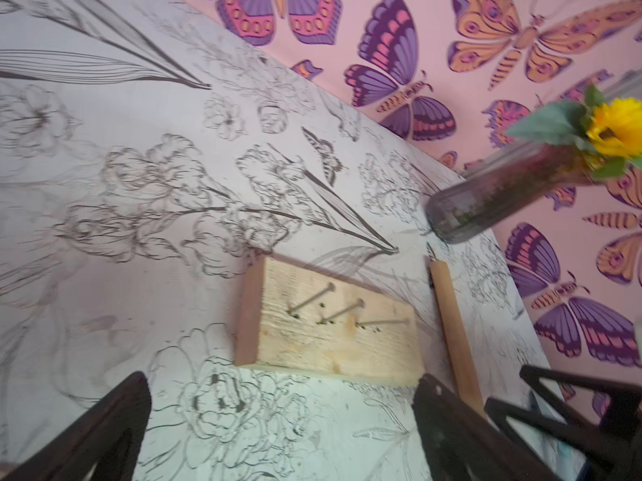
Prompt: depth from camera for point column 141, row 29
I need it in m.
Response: 0.27 meters, roughly.

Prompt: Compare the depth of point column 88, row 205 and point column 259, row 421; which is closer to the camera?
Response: Point column 88, row 205 is nearer.

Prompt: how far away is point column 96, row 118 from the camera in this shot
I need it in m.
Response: Maybe 0.21 meters.

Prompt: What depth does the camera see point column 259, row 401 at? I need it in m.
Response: Depth: 0.22 meters.

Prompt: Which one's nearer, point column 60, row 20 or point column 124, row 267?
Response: The closer one is point column 124, row 267.

